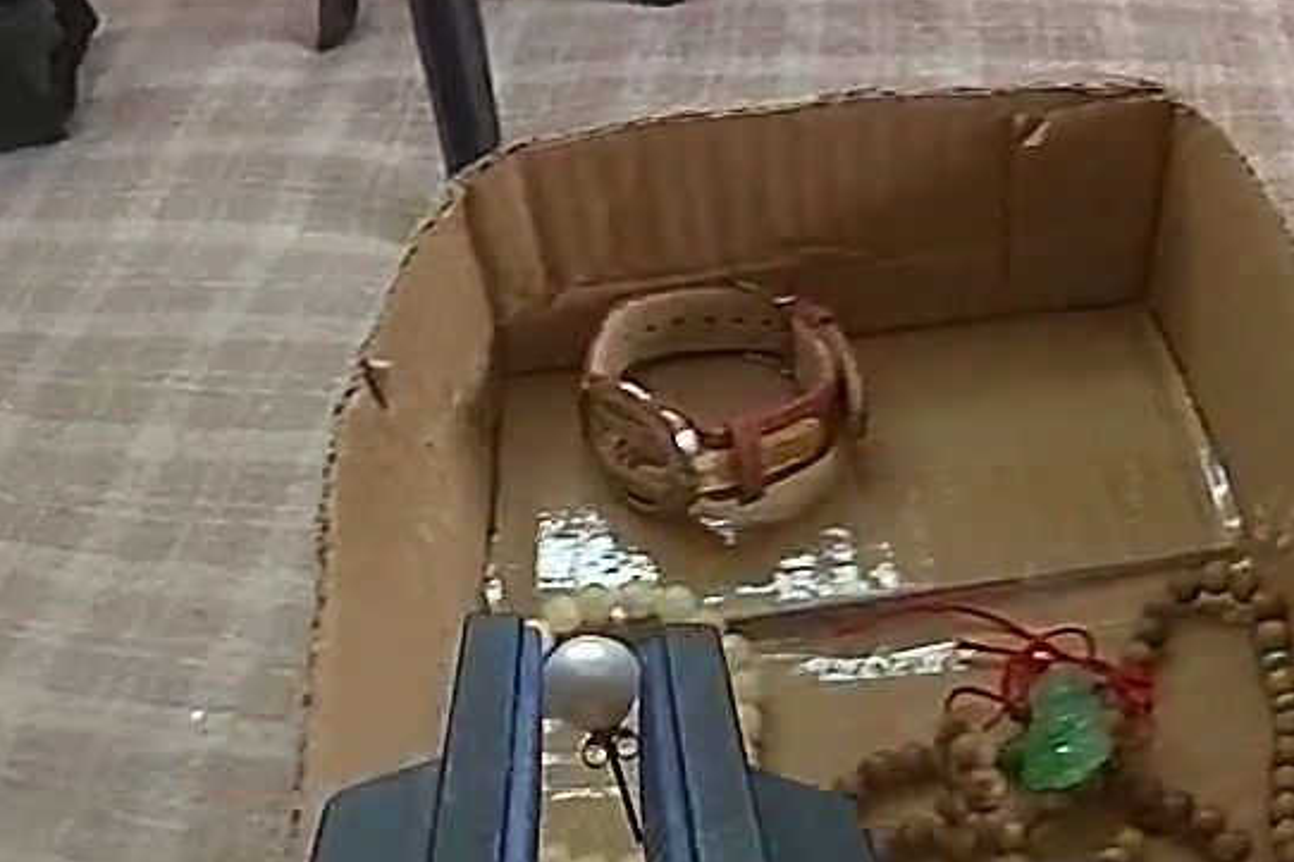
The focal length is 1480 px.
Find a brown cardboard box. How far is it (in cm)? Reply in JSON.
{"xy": [1101, 352], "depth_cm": 31.5}
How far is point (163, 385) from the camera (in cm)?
37.2
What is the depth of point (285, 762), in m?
0.280
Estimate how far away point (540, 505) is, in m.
0.312
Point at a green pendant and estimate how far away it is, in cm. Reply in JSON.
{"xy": [1061, 741], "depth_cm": 23.9}
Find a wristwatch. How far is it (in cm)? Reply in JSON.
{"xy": [743, 471], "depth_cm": 28.6}
